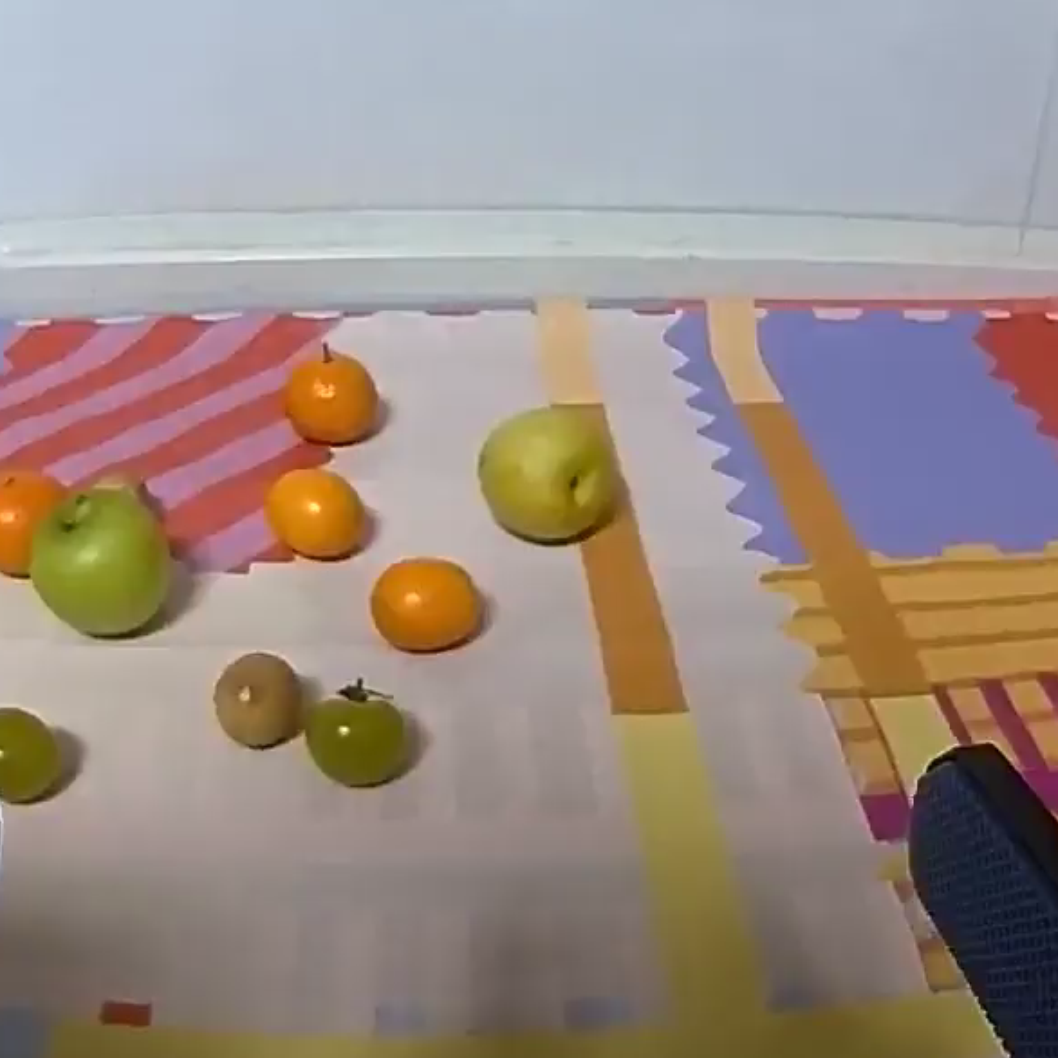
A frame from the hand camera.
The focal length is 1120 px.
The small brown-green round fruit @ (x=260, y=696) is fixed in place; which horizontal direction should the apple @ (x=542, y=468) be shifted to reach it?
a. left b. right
a
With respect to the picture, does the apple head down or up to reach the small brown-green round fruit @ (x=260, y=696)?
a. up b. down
b
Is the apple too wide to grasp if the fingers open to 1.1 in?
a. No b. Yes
b
